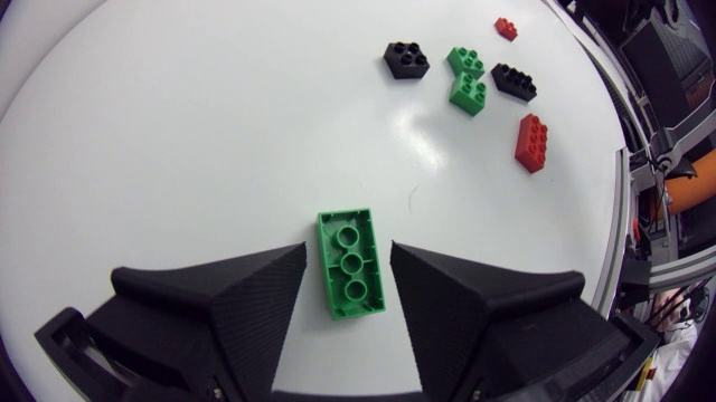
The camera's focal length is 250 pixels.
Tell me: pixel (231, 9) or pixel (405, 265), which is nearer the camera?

Pixel (405, 265).

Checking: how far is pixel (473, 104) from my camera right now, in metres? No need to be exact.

0.21 m.

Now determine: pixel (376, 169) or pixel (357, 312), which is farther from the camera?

Pixel (376, 169).

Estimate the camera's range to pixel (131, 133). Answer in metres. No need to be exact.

0.16 m.

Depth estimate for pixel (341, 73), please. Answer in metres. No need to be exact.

0.21 m.

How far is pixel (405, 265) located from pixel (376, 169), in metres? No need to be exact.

0.10 m.

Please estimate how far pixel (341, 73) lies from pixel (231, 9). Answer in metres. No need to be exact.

0.16 m.

